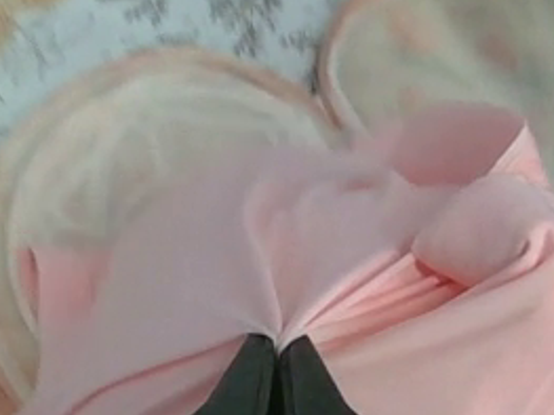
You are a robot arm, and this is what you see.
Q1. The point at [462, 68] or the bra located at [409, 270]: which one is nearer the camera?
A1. bra located at [409, 270]

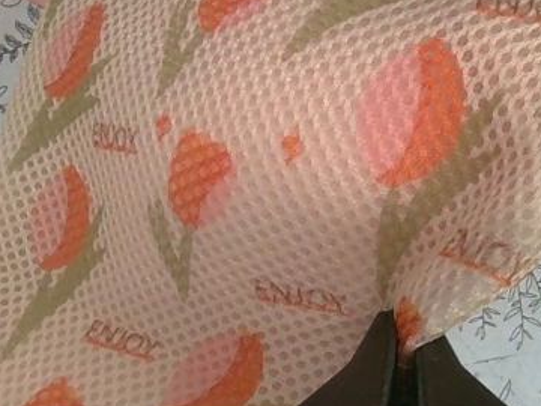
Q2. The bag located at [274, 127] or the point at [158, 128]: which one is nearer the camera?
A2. bag located at [274, 127]

